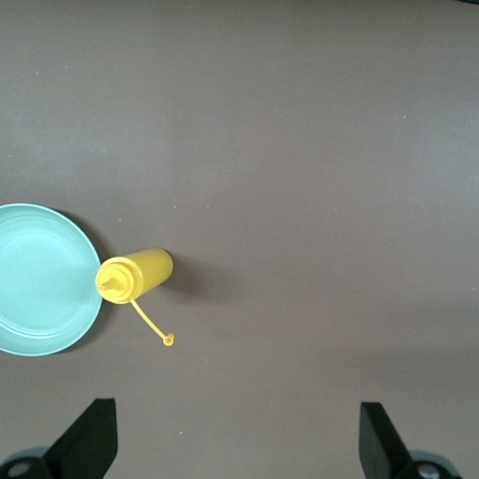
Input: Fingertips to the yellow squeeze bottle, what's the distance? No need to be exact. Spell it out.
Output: twenty-eight centimetres
